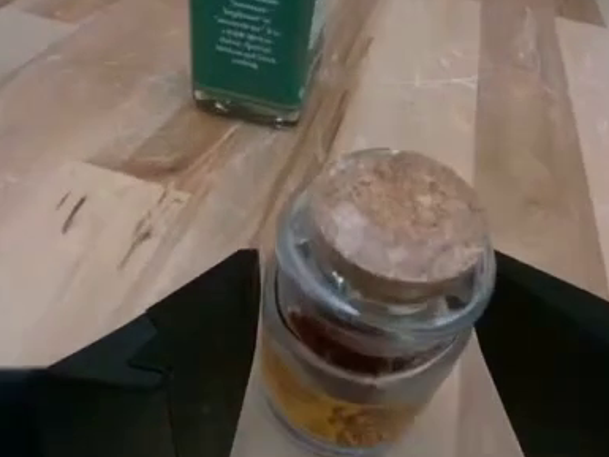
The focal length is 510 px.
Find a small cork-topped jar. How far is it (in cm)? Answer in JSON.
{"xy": [380, 279], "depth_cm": 8.1}
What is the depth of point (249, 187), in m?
0.170
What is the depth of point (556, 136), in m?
0.216
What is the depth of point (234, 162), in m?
0.179
